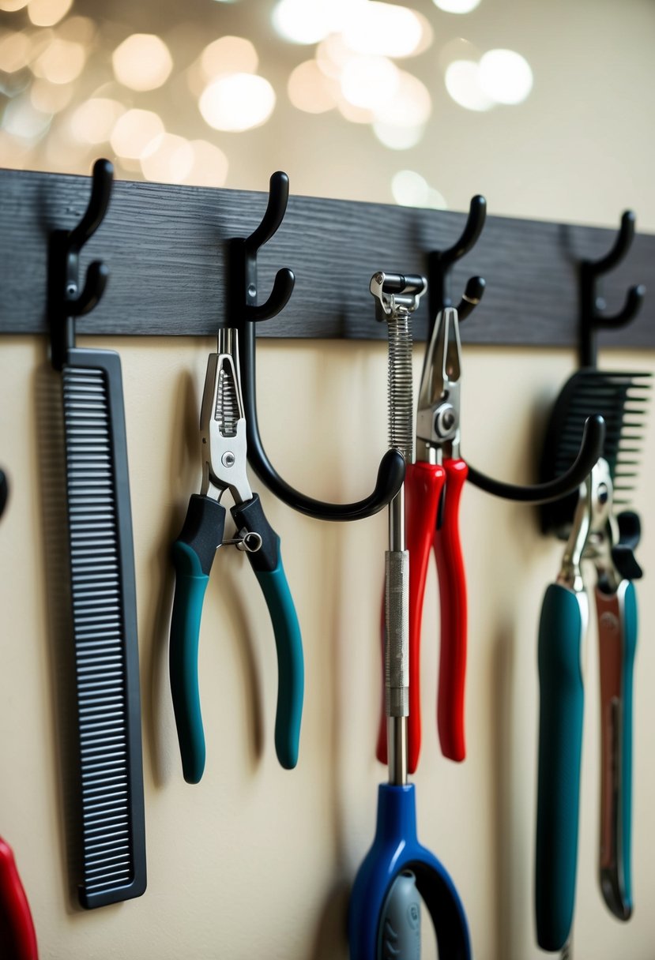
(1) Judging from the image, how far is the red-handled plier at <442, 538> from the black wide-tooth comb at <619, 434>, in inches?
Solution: ~3.7 in
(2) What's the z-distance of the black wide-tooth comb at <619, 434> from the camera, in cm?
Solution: ~55.2 cm
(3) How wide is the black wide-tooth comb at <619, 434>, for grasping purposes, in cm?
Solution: ~3.6 cm
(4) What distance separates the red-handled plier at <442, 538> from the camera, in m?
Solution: ~0.503 m
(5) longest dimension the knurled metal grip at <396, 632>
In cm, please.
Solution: ~5.5 cm
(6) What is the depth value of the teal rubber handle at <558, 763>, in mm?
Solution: ~525 mm
